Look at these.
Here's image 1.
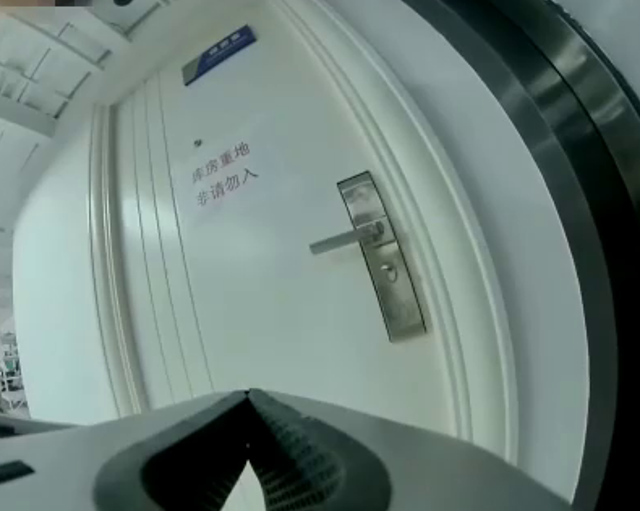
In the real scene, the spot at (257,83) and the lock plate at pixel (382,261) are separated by 592 mm, point to point.
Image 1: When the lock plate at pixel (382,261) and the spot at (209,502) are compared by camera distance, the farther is the lock plate at pixel (382,261).
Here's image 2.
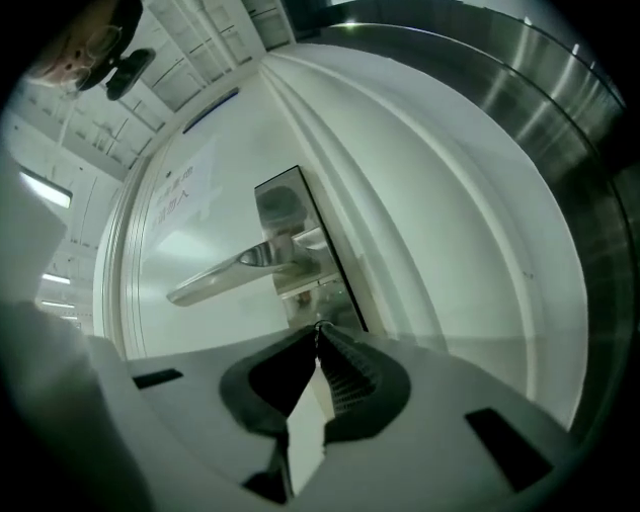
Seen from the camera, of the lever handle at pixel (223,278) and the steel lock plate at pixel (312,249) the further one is the steel lock plate.
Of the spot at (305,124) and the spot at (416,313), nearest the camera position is the spot at (416,313).
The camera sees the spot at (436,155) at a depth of 93 mm.
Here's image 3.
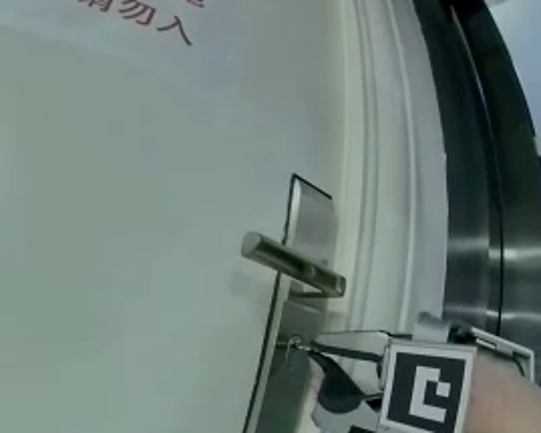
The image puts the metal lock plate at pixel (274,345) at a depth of 318 mm.
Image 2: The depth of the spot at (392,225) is 109 mm.
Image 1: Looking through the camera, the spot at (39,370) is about 649 mm away.
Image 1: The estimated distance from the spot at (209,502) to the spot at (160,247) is 707 mm.
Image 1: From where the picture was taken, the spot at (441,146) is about 429 mm away.
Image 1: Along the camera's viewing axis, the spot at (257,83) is 613 mm out.
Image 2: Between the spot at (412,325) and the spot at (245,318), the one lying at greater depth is the spot at (245,318).
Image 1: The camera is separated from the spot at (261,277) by 530 mm.
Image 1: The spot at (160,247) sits 611 mm from the camera.
